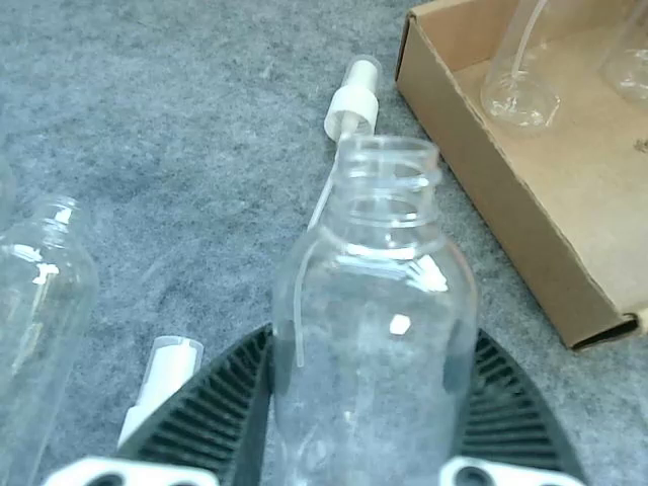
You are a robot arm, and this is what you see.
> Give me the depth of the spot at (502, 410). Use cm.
I'd say 9.5 cm.
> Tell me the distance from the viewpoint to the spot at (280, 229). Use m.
Around 0.196 m.
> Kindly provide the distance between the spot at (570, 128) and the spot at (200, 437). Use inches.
The distance is about 8.5 in.
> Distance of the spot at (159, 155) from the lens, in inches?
8.3 in, roughly.
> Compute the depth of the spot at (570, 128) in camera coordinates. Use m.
The camera is 0.223 m from the spot at (570, 128).
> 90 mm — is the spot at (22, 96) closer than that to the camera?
no
